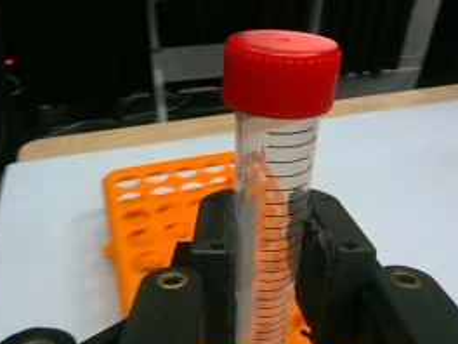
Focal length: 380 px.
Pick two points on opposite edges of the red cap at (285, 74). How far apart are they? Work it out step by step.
Real span ≈ 1.9 cm
Endpoints: (224, 69), (335, 79)
Span in the image = √((335 - 224)² + (79 - 69)²) = 111 px
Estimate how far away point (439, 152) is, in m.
0.43
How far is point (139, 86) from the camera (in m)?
2.04
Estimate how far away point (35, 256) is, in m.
0.29
